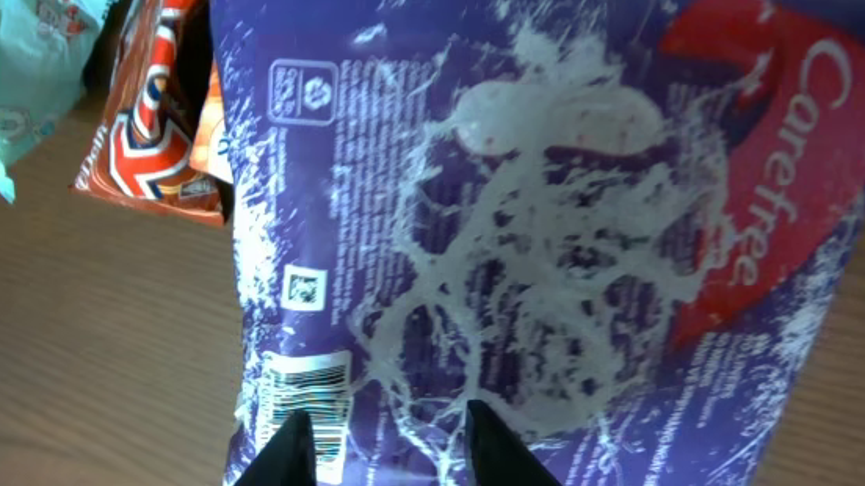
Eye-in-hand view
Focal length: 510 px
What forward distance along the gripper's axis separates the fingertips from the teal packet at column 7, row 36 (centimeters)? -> About 9.3 centimeters.
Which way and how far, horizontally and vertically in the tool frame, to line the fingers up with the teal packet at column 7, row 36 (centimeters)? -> Move the gripper 11.1 centimeters left and 7.1 centimeters up.
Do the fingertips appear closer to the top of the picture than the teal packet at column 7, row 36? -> No.
